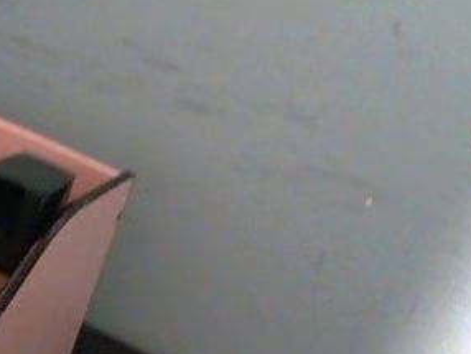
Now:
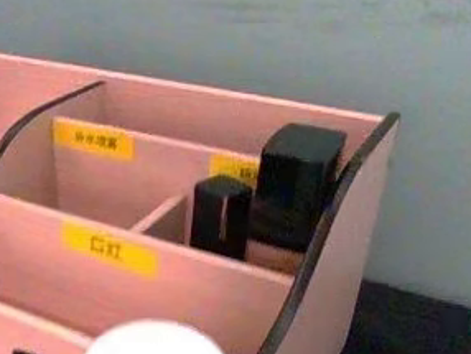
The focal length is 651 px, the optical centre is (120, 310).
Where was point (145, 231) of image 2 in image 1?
out of view
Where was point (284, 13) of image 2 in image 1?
[59, 61]
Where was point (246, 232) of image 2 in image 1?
out of view
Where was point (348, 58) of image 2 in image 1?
[109, 118]
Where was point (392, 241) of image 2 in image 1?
[123, 296]
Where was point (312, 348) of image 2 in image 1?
out of view
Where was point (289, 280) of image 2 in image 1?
out of view
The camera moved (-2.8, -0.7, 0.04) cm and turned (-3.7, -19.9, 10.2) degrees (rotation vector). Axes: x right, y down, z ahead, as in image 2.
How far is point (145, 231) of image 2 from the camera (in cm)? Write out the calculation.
Match in image 1: out of view, so can't triangulate
Depth by eye ≈ 29.5 cm
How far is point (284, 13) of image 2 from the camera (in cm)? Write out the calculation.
Match in image 1: (59, 61)
Lens distortion: small
Corrected for the turn = (59, 61) rotated by (3.7, 19.9, -10.2) degrees = (239, 2)
Disparity in x = 239 − 284 = -45 px
Pixels from centre = 239 − 120 = 119 px
Depth = (focal length × move right − pixels from centre × move ahead) ÷ disparity = (651 × (-2.8) − 119 × 0.04) ÷ (-45) = (-1822.8 − 4.76) ÷ (-45) = -1827.56 ÷ (-45) = 40.6 cm
